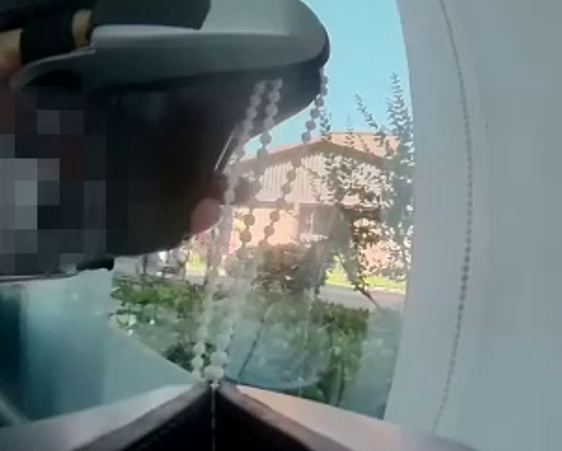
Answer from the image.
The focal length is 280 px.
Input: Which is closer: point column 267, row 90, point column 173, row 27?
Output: point column 173, row 27
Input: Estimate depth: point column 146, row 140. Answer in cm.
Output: 11.0 centimetres
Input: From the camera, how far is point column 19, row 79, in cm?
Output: 7.9 centimetres
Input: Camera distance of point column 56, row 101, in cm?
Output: 8.9 centimetres
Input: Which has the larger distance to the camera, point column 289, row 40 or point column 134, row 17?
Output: point column 289, row 40
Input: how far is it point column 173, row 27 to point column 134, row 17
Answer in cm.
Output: 1.6 centimetres
